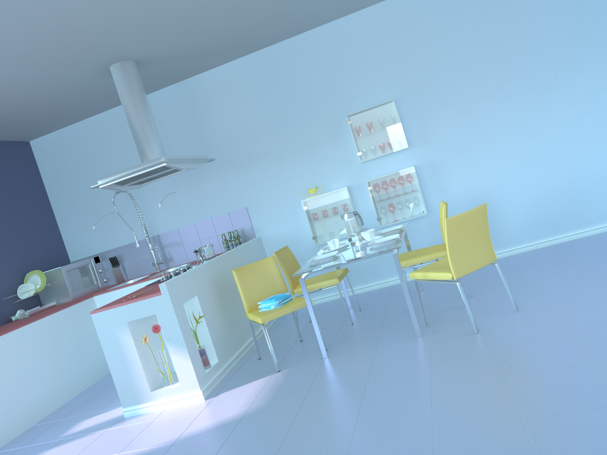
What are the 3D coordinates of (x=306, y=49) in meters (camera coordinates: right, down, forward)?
(0.03, -1.66, 4.89)

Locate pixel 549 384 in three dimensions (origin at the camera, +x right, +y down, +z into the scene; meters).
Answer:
(1.04, 0.66, 2.23)

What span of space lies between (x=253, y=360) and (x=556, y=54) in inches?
139

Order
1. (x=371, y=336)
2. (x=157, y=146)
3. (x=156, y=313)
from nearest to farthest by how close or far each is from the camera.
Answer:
1. (x=156, y=313)
2. (x=371, y=336)
3. (x=157, y=146)

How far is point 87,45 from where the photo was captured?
364cm

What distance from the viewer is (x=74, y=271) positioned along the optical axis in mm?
5259

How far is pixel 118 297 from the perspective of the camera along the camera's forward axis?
16.4 ft

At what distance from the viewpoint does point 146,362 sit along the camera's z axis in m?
3.51

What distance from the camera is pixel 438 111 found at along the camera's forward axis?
4694mm

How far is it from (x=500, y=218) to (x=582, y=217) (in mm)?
672

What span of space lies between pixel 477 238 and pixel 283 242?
7.82 ft

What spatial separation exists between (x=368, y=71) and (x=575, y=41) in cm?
173

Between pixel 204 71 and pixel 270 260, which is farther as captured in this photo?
pixel 204 71

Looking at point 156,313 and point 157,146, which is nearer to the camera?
point 156,313

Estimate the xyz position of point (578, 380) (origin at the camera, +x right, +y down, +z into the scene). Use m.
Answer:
(1.15, 0.63, 2.19)

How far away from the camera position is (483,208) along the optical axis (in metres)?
3.15

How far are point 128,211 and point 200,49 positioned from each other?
1.98m

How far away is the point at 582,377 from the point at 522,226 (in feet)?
8.73

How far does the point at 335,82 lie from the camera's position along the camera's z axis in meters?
4.87

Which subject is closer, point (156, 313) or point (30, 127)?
point (156, 313)

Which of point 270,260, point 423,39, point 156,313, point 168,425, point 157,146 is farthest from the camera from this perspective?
point 423,39

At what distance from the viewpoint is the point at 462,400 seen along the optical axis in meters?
2.32

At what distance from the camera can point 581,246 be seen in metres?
4.27
